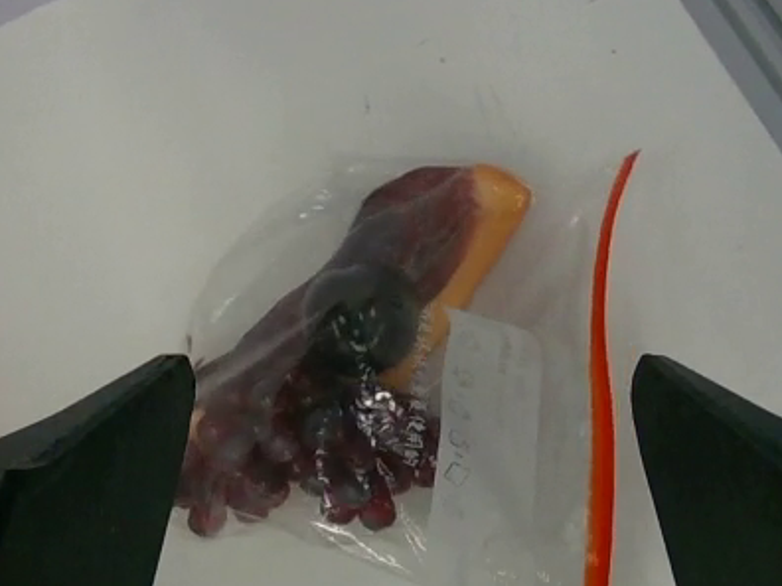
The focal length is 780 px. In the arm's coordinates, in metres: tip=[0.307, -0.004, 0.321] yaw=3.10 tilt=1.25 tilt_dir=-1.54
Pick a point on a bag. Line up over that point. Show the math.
Bag: at (470, 444)
Going straight down, the gripper lands at: (536, 506)
Gap right in the picture ≈ -0.036 m
Gap up in the picture ≈ 0.036 m
Picture right, in the arm's axes = (cos(yaw), sin(yaw)) = (cos(3.10), sin(3.10)) = (-0.999, 0.042)
Picture up, in the arm's axes = (-sin(yaw), cos(yaw)) = (-0.042, -0.999)
Move = gap right × picture right + gap up × picture up = -0.036 × (-0.999, 0.042) + 0.036 × (-0.042, -0.999) = (0.034, -0.037) m
Goal = tip + move = (0.307, -0.004) + (0.034, -0.037) = (0.341, -0.041) m
Length of the move = √(0.034² + (-0.037)²) = 0.050 m
Lined up already (within 0.02 m)? 0.050 ≥ 0.02, so no
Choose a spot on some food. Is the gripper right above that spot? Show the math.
Food: at (342, 385)
Going straight down, the gripper lands at: (536, 506)
Gap right in the picture ≈ -0.100 m
Gap up in the picture ≈ 0.064 m
Picture right, in the arm's axes = (cos(yaw), sin(yaw)) = (cos(3.10), sin(3.10)) = (-0.999, 0.042)
Picture up, in the arm's axes = (-sin(yaw), cos(yaw)) = (-0.042, -0.999)
Move = gap right × picture right + gap up × picture up = -0.100 × (-0.999, 0.042) + 0.064 × (-0.042, -0.999) = (0.097, -0.068) m
Goal = tip + move = (0.307, -0.004) + (0.097, -0.068) = (0.404, -0.072) m
Length of the move = √(0.097² + (-0.068)²) = 0.118 m
Lined up (within 0.02 m)? 0.118 ≥ 0.02, so no
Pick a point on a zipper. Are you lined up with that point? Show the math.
Zipper: at (605, 385)
Going straight down, the gripper lands at: (536, 506)
Gap right in the picture ≈ 0.043 m
Gap up in the picture ≈ 0.063 m
Picture right, in the arm's axes = (cos(yaw), sin(yaw)) = (cos(3.10), sin(3.10)) = (-0.999, 0.042)
Picture up, in the arm's axes = (-sin(yaw), cos(yaw)) = (-0.042, -0.999)
Move = gap right × picture right + gap up × picture up = 0.043 × (-0.999, 0.042) + 0.063 × (-0.042, -0.999) = (-0.046, -0.061) m
Goal = tip + move = (0.307, -0.004) + (-0.046, -0.061) = (0.261, -0.065) m
Length of the move = √((-0.046)² + (-0.061)²) = 0.076 m
Lined up (within 0.02 m)? 0.076 ≥ 0.02, so no
